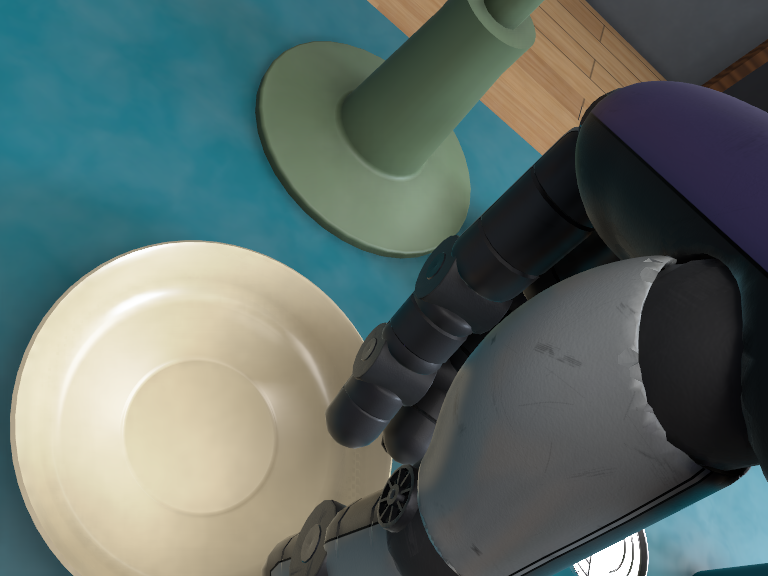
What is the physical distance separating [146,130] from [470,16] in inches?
8.64

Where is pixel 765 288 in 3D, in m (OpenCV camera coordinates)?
(0.061, 0.000, 0.110)

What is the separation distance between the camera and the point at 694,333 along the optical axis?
0.117 meters

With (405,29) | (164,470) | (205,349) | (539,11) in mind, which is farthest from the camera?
(539,11)

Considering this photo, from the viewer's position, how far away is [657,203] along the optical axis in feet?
0.484

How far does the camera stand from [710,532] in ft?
1.983

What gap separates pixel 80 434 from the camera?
0.342 meters

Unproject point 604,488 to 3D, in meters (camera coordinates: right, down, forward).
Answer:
(0.041, 0.038, 0.130)

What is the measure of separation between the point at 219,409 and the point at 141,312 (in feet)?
0.228

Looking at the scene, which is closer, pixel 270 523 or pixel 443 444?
pixel 443 444

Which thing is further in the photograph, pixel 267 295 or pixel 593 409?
pixel 267 295

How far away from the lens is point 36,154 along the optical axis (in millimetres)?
403

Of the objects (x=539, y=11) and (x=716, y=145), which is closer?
(x=716, y=145)

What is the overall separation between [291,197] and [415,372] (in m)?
0.264

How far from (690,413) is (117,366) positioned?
316 mm

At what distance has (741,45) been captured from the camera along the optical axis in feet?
8.955

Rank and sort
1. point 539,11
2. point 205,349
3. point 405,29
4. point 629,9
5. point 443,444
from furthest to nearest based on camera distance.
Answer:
point 629,9, point 539,11, point 405,29, point 205,349, point 443,444

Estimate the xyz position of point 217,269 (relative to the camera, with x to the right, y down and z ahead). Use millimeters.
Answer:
(-96, -11, 401)

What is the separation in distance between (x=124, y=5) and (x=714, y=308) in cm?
48.1

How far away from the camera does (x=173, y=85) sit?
1.573 feet

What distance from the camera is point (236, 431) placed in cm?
39.4

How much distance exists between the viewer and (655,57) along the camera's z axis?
9.430ft

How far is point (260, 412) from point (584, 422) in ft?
0.997
